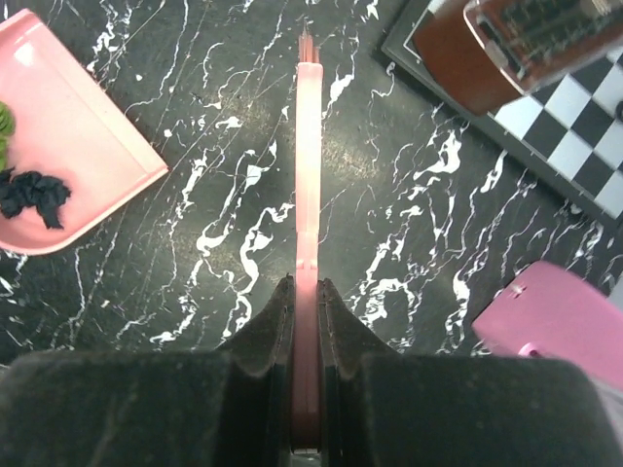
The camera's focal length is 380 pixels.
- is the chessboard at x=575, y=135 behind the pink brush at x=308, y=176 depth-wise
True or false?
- True
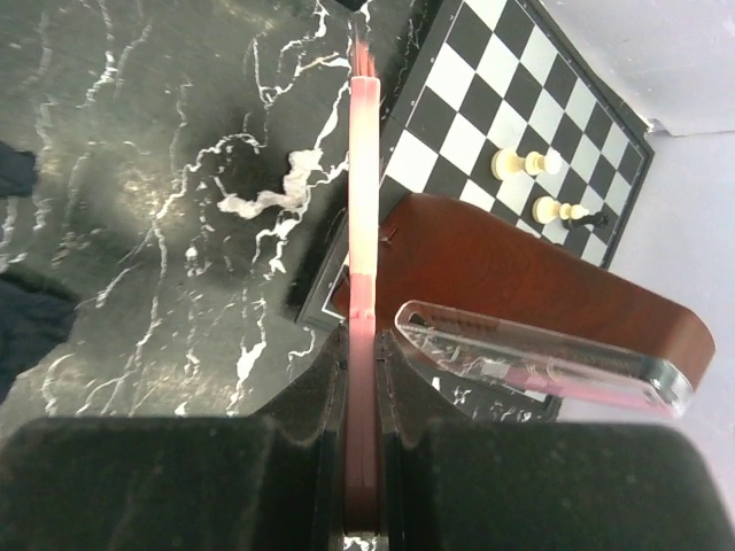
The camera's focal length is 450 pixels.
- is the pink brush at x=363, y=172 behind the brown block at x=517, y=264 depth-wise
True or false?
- False
